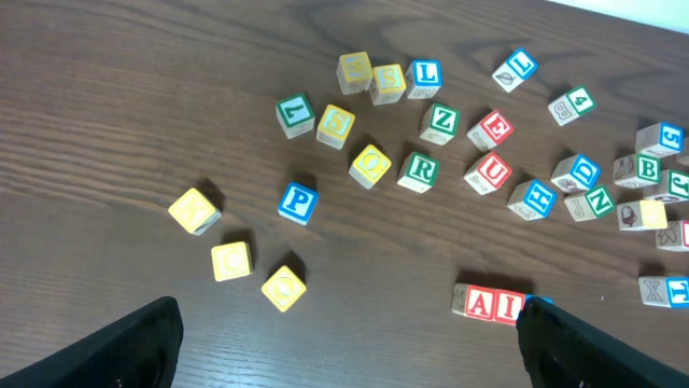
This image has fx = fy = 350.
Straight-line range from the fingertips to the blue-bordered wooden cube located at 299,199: 9.4 inches.
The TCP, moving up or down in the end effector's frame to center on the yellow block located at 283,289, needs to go 5.5 inches down.
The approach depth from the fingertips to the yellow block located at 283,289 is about 6.7 inches.
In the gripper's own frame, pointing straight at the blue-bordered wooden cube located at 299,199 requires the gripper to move down.
